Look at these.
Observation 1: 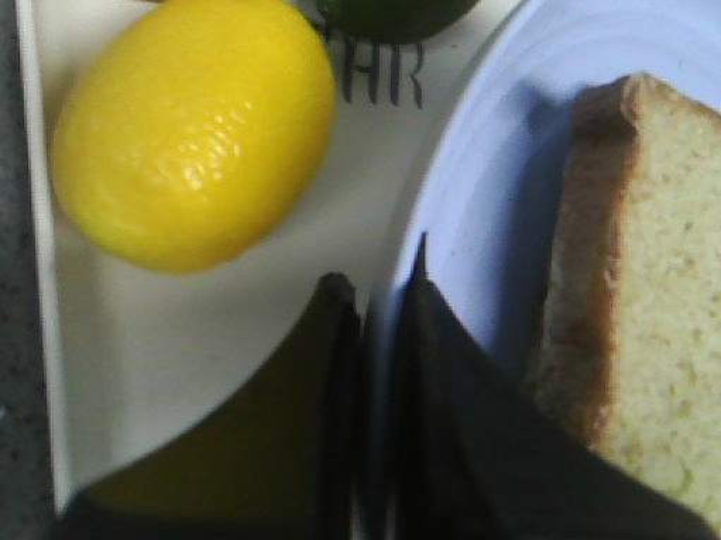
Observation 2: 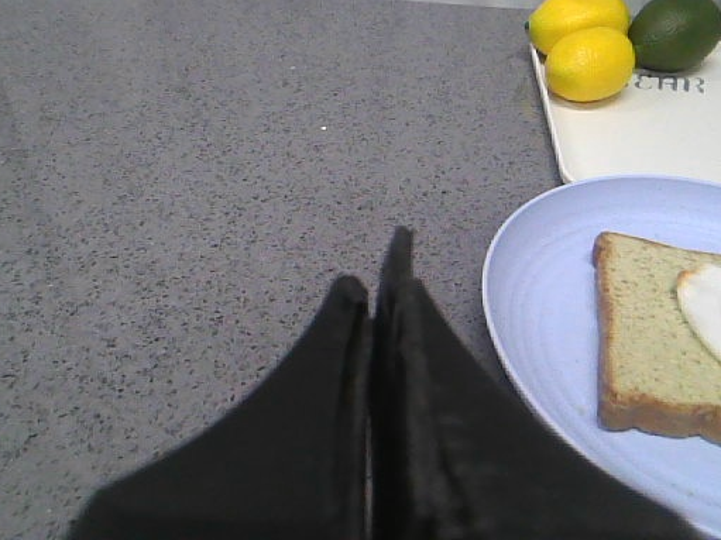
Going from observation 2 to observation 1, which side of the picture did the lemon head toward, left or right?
Left

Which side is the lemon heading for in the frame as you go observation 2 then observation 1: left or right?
Left

